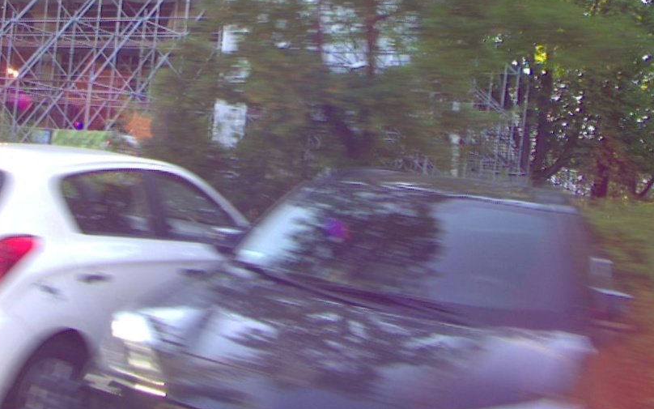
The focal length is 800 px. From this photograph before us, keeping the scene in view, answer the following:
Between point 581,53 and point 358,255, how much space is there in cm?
285

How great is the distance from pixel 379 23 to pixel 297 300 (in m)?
4.88

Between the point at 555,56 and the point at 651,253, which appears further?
the point at 555,56

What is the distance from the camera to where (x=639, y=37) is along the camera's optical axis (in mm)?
6197

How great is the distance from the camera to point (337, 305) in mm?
3126

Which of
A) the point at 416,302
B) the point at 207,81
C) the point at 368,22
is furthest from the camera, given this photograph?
the point at 207,81

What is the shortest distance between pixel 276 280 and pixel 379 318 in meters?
0.65

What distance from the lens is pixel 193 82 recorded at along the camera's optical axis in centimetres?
889

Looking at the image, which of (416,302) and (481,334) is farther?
(416,302)

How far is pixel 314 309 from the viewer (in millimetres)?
2908

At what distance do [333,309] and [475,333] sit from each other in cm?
49

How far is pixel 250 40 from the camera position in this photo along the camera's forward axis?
7.45 metres

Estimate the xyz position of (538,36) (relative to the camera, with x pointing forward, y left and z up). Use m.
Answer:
(6.73, -1.65, 1.30)

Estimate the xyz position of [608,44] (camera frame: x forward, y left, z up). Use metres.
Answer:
(6.53, -2.10, 1.18)

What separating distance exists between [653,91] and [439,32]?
38.1m

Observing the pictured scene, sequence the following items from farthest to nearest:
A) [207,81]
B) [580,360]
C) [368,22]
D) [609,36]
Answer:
[207,81] > [368,22] > [609,36] > [580,360]

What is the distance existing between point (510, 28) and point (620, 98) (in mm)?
36911

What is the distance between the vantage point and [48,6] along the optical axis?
101 feet

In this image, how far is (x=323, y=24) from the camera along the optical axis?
7.79 meters

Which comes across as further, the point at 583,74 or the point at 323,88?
the point at 583,74

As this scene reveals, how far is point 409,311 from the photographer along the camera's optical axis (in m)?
3.11

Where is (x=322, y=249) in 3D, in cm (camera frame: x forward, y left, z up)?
(446, 4, -24)

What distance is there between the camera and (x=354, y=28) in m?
8.88
